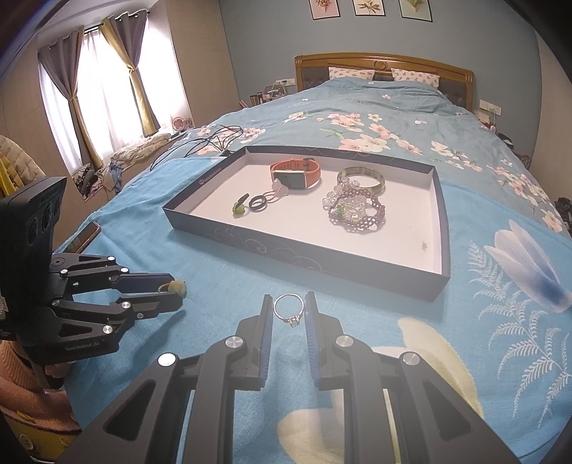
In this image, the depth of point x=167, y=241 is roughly 24.1 cm.
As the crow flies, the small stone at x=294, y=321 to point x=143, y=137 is 272.2 cm.
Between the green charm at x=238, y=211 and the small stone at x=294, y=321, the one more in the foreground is the small stone.
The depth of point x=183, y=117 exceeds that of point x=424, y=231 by 185.1 cm.
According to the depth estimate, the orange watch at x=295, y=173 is 25.4 cm from the camera.
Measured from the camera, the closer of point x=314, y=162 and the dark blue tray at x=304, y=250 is the dark blue tray at x=304, y=250.
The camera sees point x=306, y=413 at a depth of 10.4 cm.
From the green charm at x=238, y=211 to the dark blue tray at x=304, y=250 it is 11.7 cm.
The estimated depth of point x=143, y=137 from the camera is 187.8 cm.
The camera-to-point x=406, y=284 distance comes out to 13.9 cm.
